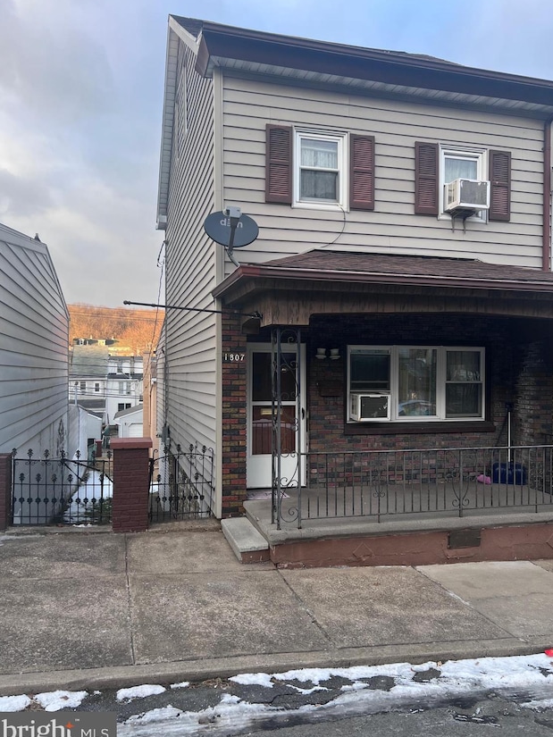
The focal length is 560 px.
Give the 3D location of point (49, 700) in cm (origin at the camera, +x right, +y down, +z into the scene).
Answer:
(-138, 202, 337)

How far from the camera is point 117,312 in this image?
216 ft

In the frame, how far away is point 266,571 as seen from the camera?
570 centimetres

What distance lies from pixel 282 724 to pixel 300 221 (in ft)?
19.4

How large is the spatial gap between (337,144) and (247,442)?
4362 millimetres

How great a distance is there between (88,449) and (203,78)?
26.4m

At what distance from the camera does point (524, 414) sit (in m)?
8.22

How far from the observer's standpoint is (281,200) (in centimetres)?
743

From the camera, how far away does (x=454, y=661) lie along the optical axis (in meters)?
4.09

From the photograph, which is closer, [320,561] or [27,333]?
[320,561]

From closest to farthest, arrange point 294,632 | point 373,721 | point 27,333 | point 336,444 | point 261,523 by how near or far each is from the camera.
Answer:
1. point 373,721
2. point 294,632
3. point 261,523
4. point 336,444
5. point 27,333

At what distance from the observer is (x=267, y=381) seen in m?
7.73

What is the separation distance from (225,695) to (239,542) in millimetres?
2432

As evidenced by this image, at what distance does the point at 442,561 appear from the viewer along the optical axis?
6.24 m

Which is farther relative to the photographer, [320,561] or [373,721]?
[320,561]

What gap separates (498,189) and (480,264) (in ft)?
4.40

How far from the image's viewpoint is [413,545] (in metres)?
6.14

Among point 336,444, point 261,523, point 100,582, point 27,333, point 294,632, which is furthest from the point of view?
point 27,333

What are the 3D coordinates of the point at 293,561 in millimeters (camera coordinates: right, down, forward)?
(178, 2024, 5822)

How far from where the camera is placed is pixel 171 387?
13344mm

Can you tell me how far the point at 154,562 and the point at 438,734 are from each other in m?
3.39

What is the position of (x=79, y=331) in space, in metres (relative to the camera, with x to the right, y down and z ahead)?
(-23.10, -4.28, 65.18)

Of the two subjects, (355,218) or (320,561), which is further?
(355,218)
